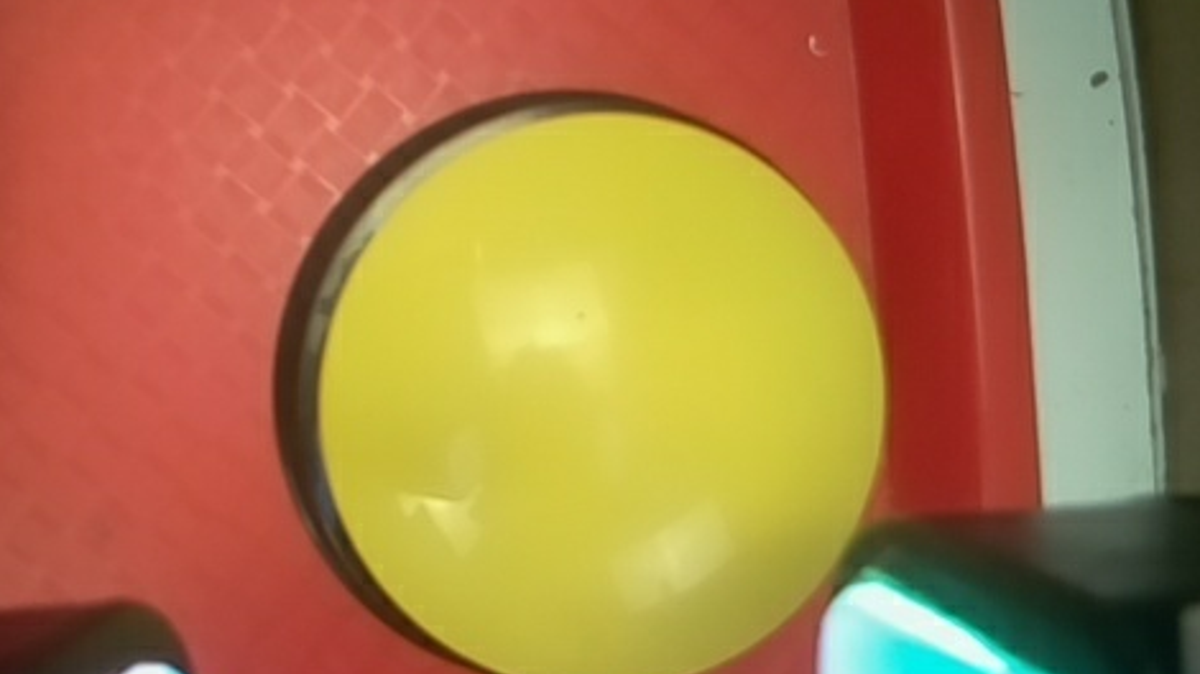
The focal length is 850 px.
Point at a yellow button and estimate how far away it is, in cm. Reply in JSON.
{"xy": [593, 396], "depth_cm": 10.2}
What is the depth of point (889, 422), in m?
0.146
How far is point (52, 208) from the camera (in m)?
0.126
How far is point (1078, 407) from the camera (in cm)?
15.3
